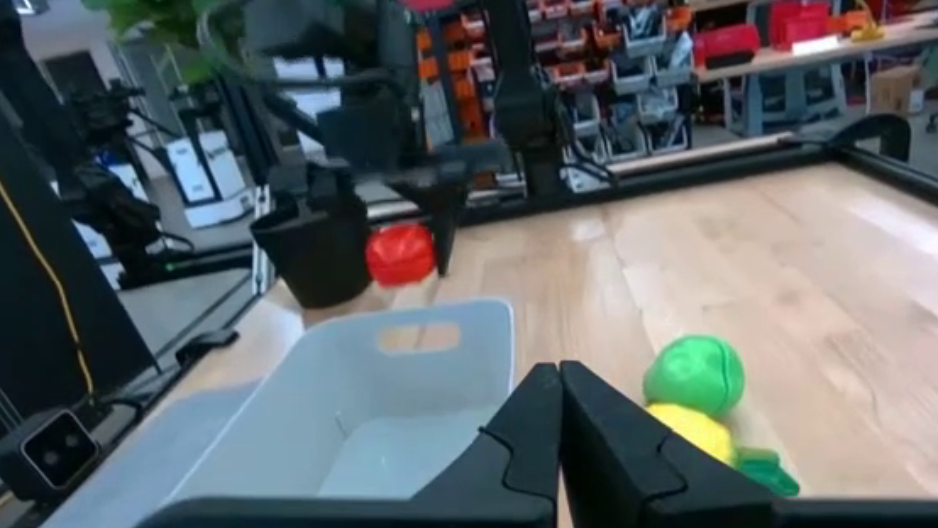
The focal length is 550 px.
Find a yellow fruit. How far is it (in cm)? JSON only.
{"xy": [705, 432], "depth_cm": 27.6}
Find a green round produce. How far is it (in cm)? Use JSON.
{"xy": [693, 379], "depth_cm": 31.3}
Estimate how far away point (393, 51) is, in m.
0.384
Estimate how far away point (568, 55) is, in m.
2.318
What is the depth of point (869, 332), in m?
0.380
